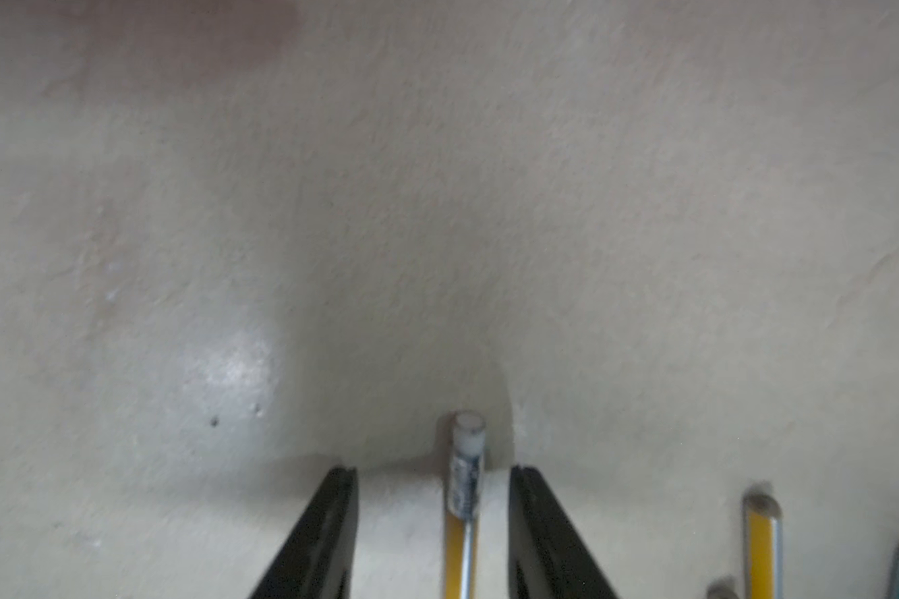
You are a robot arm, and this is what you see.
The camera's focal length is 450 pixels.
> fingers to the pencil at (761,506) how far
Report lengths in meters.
The Euclidean distance from the gripper fingertips to the pencil at (761,506) is 0.079 m.
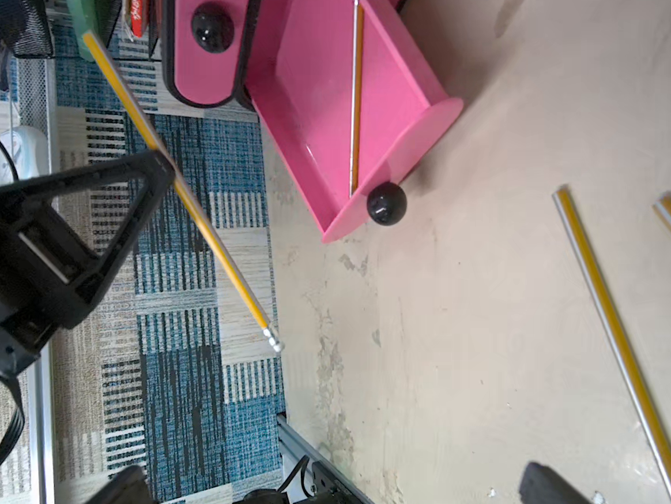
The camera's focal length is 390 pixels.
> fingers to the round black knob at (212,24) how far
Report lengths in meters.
The Euclidean distance from the gripper fingertips to the round black knob at (212,24) is 0.300 m.
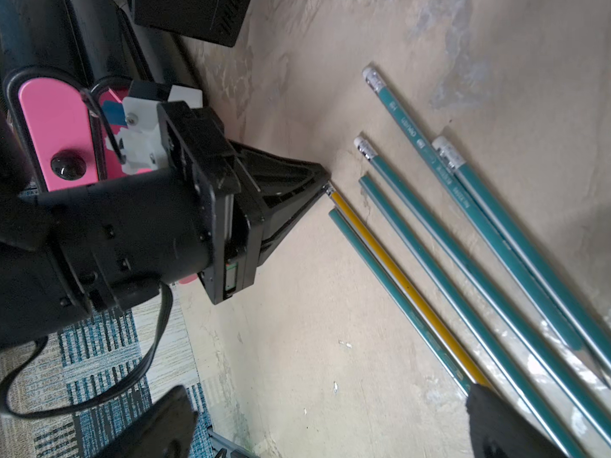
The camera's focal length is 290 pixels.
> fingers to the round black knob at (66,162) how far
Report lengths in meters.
The Euclidean distance from the gripper fingertips to the round black knob at (66,162) is 0.399 m.
